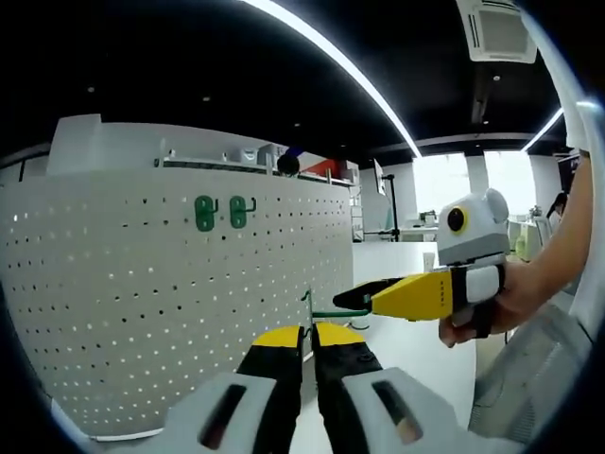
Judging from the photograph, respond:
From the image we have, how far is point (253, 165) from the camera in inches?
101.22

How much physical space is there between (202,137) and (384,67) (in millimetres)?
2754

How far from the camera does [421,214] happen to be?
11.712 feet

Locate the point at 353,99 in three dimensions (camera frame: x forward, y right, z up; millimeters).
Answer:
(2609, 761, 2078)

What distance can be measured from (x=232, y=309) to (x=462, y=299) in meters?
0.267

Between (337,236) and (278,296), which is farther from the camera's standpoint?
(337,236)

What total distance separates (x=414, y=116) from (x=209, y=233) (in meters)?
4.319

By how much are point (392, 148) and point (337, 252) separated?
16.652 ft

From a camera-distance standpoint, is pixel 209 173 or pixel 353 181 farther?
pixel 353 181

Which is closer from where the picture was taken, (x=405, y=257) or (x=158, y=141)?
(x=405, y=257)

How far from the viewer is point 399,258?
1.207 m

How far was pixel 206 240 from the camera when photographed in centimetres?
23.1

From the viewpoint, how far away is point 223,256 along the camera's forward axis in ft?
0.815

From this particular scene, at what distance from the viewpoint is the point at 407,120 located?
10.675 feet

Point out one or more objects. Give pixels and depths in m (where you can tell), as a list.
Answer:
- white pegboard (142, 302): 0.160 m
- green wire hook (336, 313)
- paper cup (428, 256): 0.873 m
- white tabletop (416, 335): 0.391 m

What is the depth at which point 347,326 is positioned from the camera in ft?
1.629

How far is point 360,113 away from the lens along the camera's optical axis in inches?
119.08

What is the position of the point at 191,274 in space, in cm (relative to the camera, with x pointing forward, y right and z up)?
(21.2, -13.8, -5.3)
